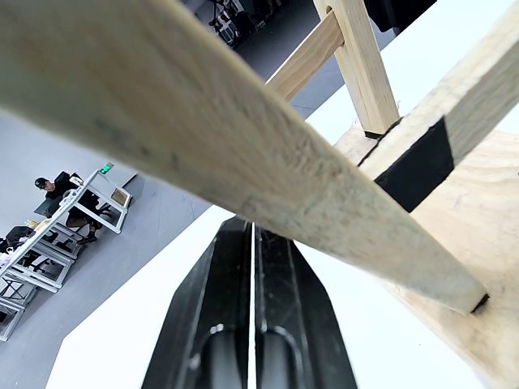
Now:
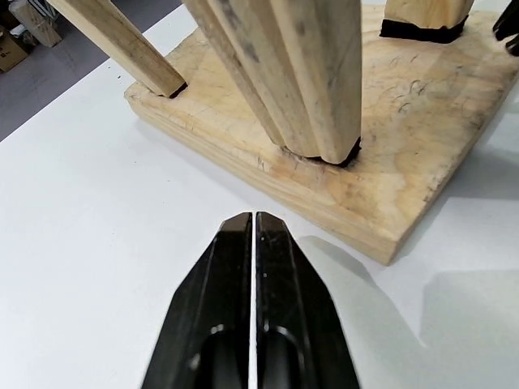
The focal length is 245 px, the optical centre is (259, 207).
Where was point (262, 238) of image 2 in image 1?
on the gripper
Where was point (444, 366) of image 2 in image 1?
out of view
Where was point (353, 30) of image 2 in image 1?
moved
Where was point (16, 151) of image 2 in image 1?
[190, 240]
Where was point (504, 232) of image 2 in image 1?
out of view
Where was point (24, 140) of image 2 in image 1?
[195, 233]
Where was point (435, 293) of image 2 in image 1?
out of view
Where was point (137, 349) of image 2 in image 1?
out of view
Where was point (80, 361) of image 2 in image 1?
out of view
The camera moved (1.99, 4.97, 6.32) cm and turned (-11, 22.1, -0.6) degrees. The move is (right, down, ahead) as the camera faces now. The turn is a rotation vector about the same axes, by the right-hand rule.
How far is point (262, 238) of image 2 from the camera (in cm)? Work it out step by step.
In image 1: it moves with the camera, so can't triangulate
Depth ≈ 7.7 cm
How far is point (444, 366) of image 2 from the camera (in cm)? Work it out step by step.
In image 1: out of view, so can't triangulate
Depth ≈ 8.6 cm
